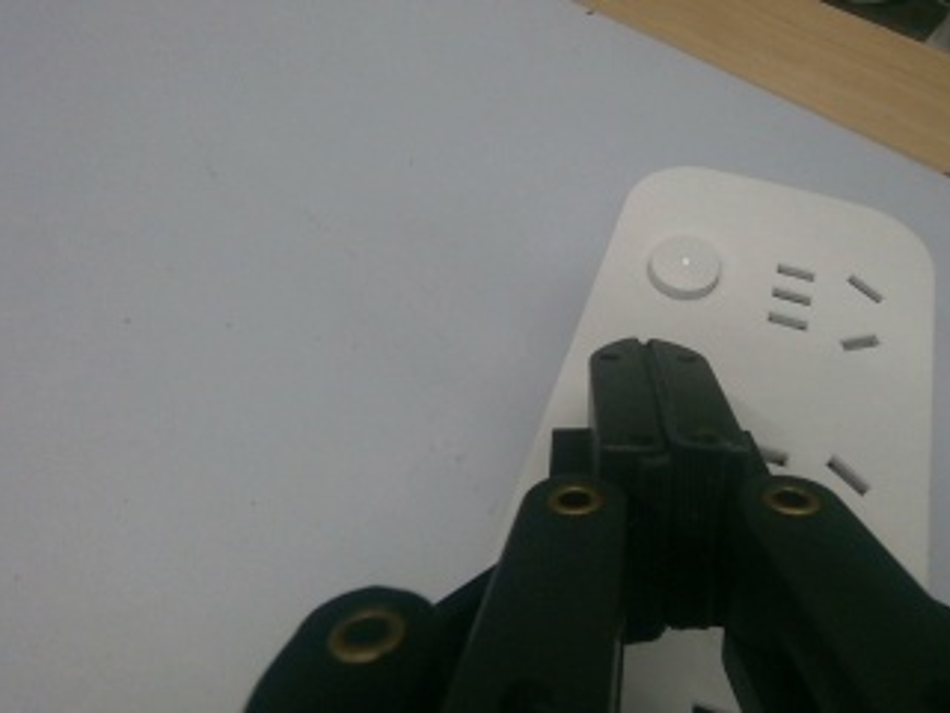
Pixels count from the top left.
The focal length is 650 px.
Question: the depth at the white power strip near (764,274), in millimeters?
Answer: About 132 millimeters

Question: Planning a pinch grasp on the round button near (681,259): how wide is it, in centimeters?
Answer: About 1.4 centimeters

